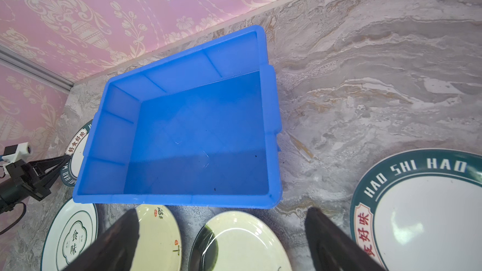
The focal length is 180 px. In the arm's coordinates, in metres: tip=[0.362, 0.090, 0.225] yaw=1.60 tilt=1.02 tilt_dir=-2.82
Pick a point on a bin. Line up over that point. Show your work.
Bin: pixel (198, 197)
Going straight down, the gripper lands at: (282, 216)
Error right in the image ≈ -0.083 m
Error up in the image ≈ 0.020 m
Image right, in the arm's axes = (cos(yaw), sin(yaw)) = (cos(1.60), sin(1.60)) = (-0.029, 1.000)
Image up, in the arm's axes = (-sin(yaw), cos(yaw)) = (-1.000, -0.029)
Move = error right × image right + error up × image up = -0.083 × (-0.029, 1.000) + 0.020 × (-1.000, -0.029) = (-0.018, -0.084) m
Goal = tip + move = (0.362, 0.090) + (-0.018, -0.084) = (0.344, 0.006) m
Distance to move = √((-0.018)² + (-0.084)²) = 0.086 m
Already lined up (within 0.02 m)? 0.086 ≥ 0.02, so no
